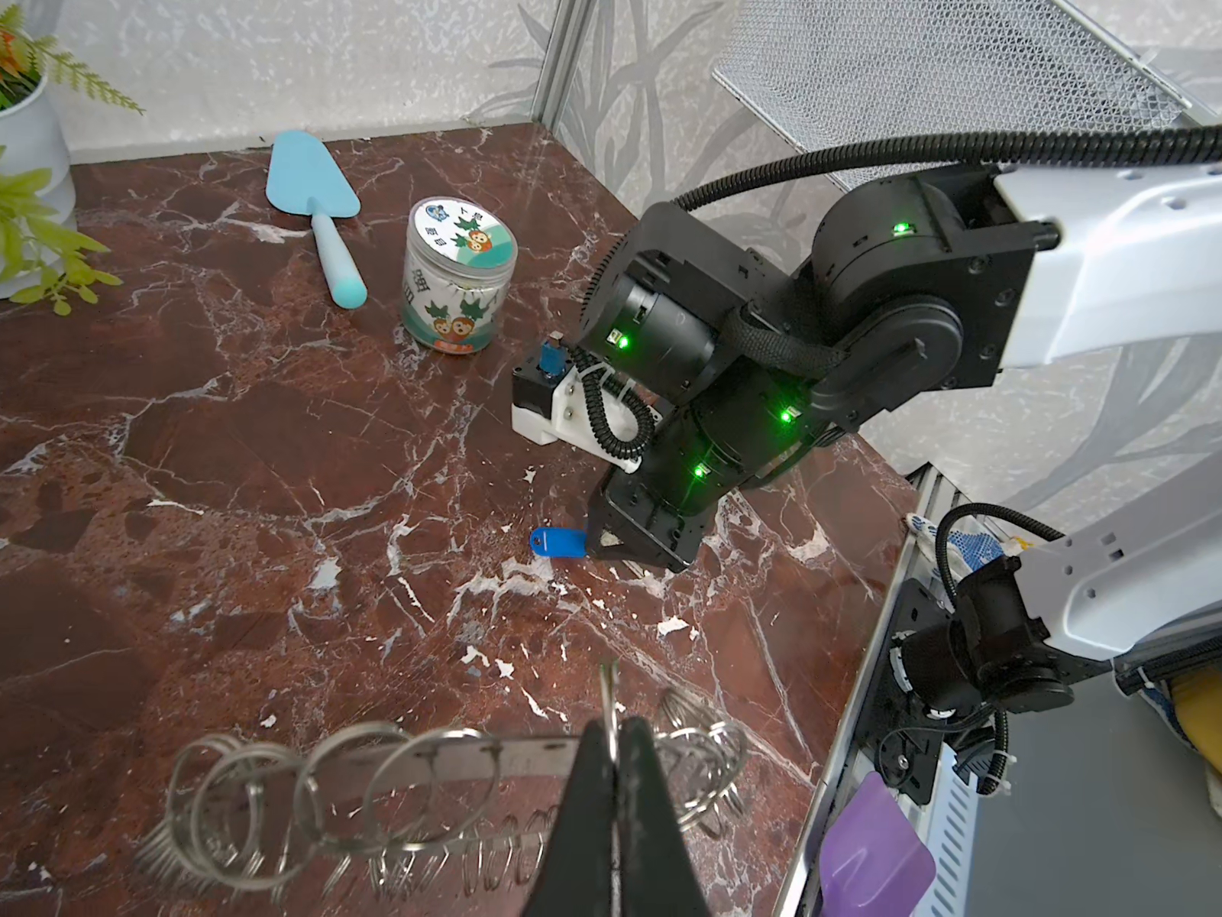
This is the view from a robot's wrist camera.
i want the pale blue trowel @ <307, 189> where the jar @ <460, 240> is. how far left/right, up/down and forward/back in camera terms? Use cm. No need to be exact. Use signs: + is left and up and forward.
Answer:
[-16, -7, -6]
From what you can see, is the jar @ <460, 240> narrow enough to fit between fingers opened to 3.7 cm? Reply YES or NO.
Answer:
NO.
